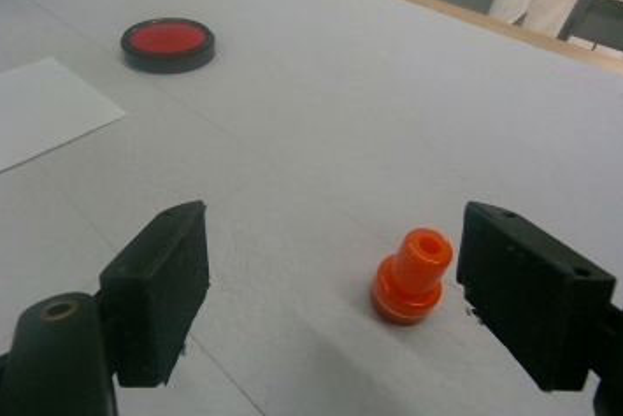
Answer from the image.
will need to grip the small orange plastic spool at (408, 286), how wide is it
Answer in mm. 25
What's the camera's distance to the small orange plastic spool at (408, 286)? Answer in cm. 14.3
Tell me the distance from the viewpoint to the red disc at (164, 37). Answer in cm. 29.0
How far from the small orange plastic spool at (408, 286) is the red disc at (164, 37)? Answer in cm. 25.9
